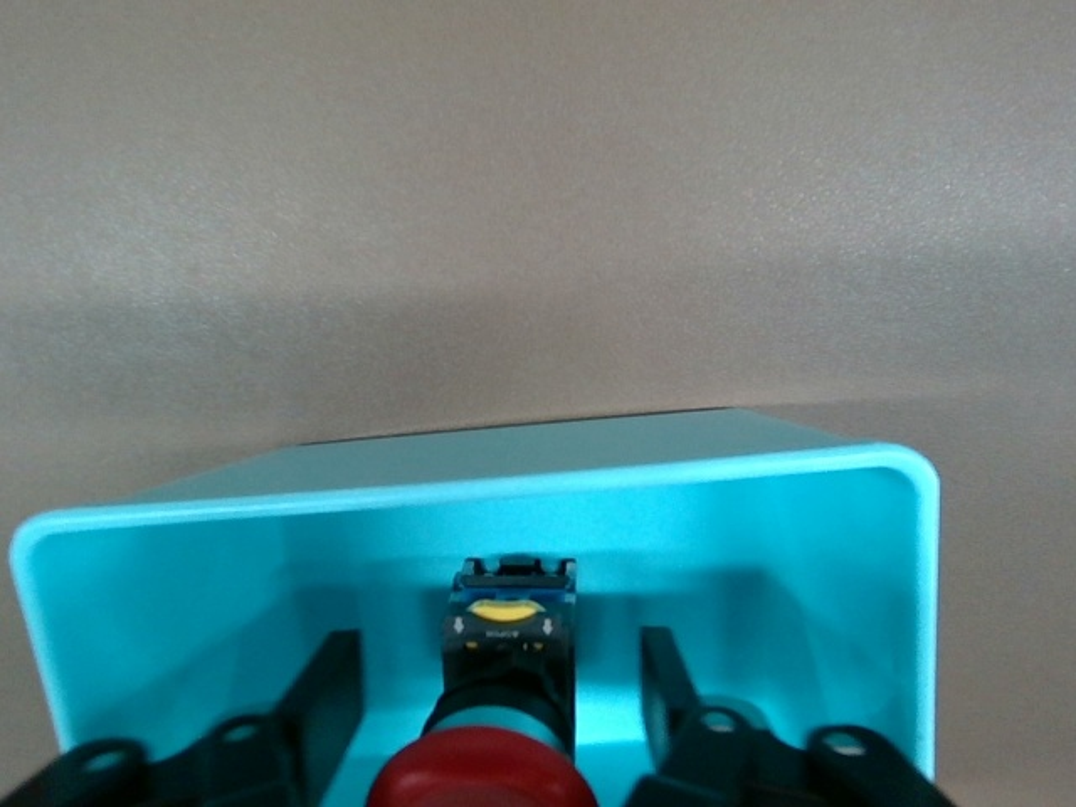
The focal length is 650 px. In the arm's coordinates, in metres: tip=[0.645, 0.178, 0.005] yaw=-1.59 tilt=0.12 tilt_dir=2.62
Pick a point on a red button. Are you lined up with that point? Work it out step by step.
Red button: pixel (491, 777)
Going straight down, the gripper lands at: (507, 634)
Offset right in the image ~ 0.008 m (measured in the arm's xy plane; from this camera angle, the point appears left of the landing spot)
Offset up in the image ~ 0.024 m (measured in the arm's xy plane; from this camera angle, the point appears below the landing spot)
Image right, in the arm's axes = (cos(yaw), sin(yaw)) = (cos(-1.59), sin(-1.59)) = (-0.019, -1.000)
Image up, in the arm's axes = (-sin(yaw), cos(yaw)) = (1.000, -0.019)
Move = offset right * image right + offset up * image up = 0.008 * (-0.019, -1.000) + 0.024 * (1.000, -0.019) = (0.024, -0.008) m
Goal = tip + move = (0.645, 0.178) + (0.024, -0.008) = (0.669, 0.170) m
Distance to move = sqrt(0.024**2 + (-0.008)**2) = 0.025 m
Lined up (within 0.02 m)? 0.025 >= 0.02, so no
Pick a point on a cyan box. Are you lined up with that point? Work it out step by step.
Cyan box: pixel (757, 538)
Going straight down, the gripper lands at: (507, 634)
Offset right in the image ~ 0.064 m
Offset up in the image ~ 0.028 m
Image right, in the arm's axes = (cos(yaw), sin(yaw)) = (cos(-1.59), sin(-1.59)) = (-0.019, -1.000)
Image up, in the arm's axes = (-sin(yaw), cos(yaw)) = (1.000, -0.019)
Move = offset right * image right + offset up * image up = 0.064 * (-0.019, -1.000) + 0.028 * (1.000, -0.019) = (0.027, -0.065) m
Goal = tip + move = (0.645, 0.178) + (0.027, -0.065) = (0.672, 0.113) m
Distance to move = sqrt(0.027**2 + (-0.065)**2) = 0.070 m
Lined up (within 0.02 m)? 0.070 >= 0.02, so no
